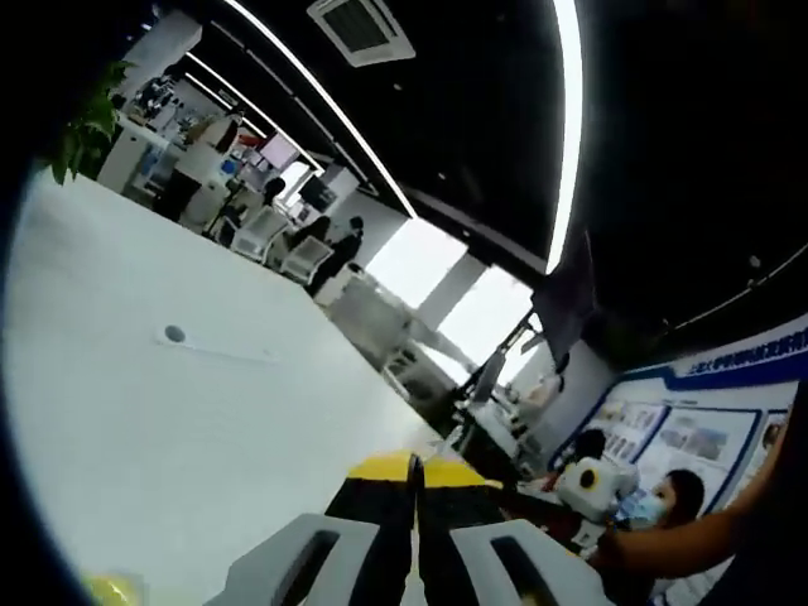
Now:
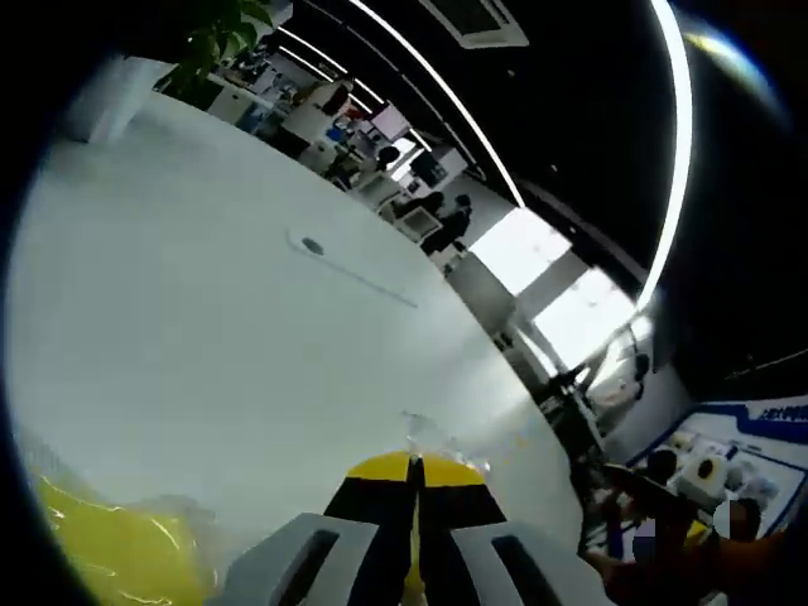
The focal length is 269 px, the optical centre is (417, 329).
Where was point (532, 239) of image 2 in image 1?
[427, 248]
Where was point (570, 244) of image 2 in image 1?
[466, 247]
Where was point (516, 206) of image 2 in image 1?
[409, 217]
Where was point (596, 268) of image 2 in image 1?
[495, 266]
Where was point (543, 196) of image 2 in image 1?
[434, 204]
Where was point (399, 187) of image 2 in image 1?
[287, 219]
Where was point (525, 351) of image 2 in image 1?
[429, 364]
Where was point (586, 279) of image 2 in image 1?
[486, 278]
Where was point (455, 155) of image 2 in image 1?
[346, 175]
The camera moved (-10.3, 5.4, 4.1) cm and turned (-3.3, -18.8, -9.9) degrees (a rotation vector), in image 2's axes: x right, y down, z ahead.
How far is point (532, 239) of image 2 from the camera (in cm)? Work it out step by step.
Same point in image 1: (427, 248)
Lens distortion: too large to triangulate
Depth by eye ~ 486.8 cm
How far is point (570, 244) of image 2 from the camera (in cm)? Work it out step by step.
Same point in image 1: (466, 247)
Lens distortion: too large to triangulate
Depth by eye ~ 443.4 cm
